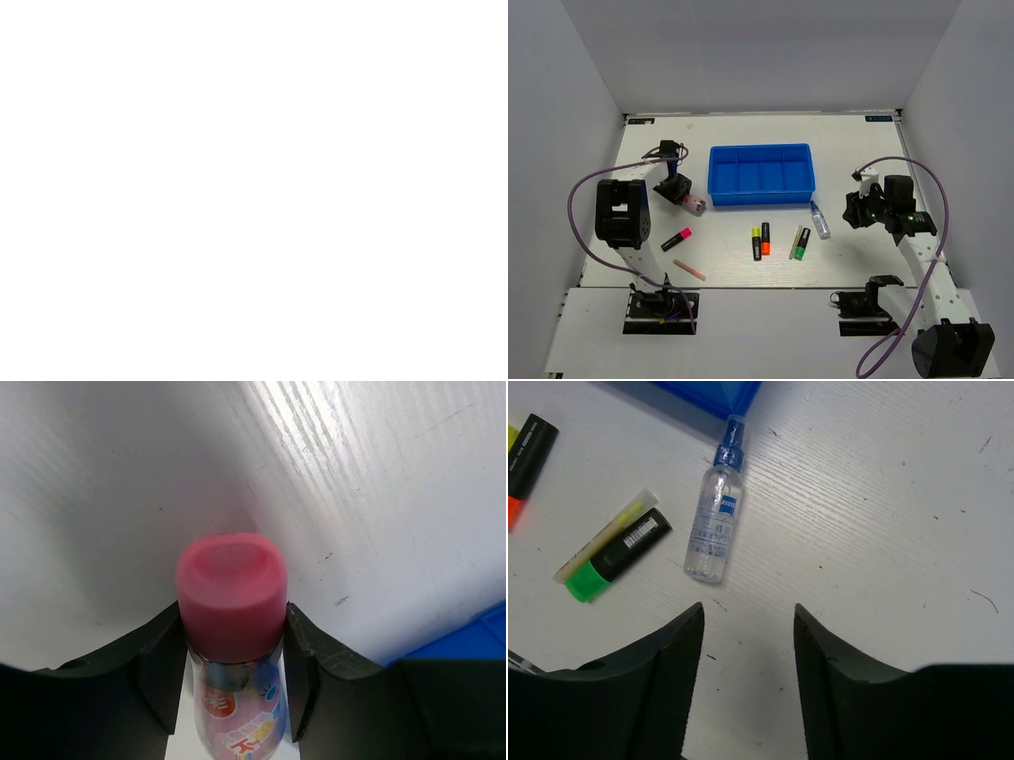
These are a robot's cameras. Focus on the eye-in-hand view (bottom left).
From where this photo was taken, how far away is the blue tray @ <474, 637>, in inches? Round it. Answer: 7 in, roughly.
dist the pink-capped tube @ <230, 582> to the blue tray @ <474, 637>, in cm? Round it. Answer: approx 16 cm
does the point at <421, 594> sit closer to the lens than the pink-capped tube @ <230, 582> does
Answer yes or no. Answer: no
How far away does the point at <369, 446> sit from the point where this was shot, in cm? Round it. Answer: 12 cm, roughly.
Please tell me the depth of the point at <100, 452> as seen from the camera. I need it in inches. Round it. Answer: About 4 in from the camera.
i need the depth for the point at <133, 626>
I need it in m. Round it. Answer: It's 0.16 m away.
